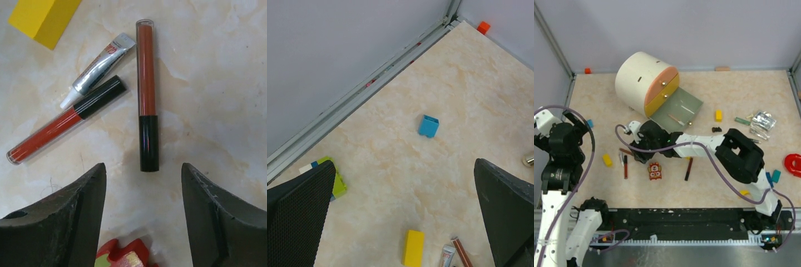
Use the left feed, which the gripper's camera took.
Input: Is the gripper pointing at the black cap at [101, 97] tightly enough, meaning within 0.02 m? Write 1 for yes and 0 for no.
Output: 0
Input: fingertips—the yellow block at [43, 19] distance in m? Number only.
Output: 0.120
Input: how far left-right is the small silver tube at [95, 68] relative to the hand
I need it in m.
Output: 0.034 to the left
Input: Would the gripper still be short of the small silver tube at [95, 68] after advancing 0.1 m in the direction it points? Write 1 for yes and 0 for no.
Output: 0
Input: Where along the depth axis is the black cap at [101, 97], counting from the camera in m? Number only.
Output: 0.169
